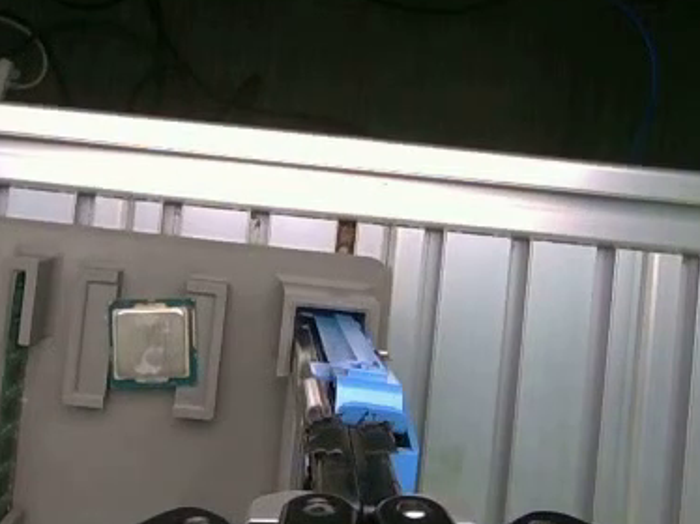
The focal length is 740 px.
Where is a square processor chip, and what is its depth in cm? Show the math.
Pixel: (148, 343)
Opposite edges: (109, 342), (195, 342)
Size in the image = 195 − 109 = 86 px
True size ≈ 3.7 cm
Distance from the camera = focal length × true size / size in the image = 740 × 3.7 / 86 = 31.8 cm
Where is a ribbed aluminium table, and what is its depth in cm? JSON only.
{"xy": [659, 416], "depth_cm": 33.4}
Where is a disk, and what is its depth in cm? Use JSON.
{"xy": [354, 382], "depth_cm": 18.4}
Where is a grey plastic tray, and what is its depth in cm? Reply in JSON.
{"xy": [236, 450], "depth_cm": 32.3}
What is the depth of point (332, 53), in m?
1.143
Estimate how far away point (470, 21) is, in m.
1.147
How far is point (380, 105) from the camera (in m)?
1.140
